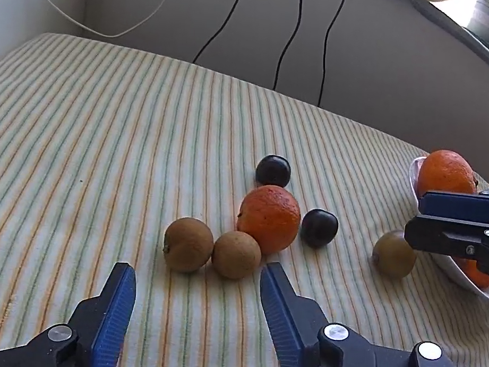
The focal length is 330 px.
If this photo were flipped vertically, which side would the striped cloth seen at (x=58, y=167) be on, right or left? left
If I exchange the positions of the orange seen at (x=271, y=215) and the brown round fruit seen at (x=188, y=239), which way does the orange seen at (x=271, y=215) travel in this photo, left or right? left
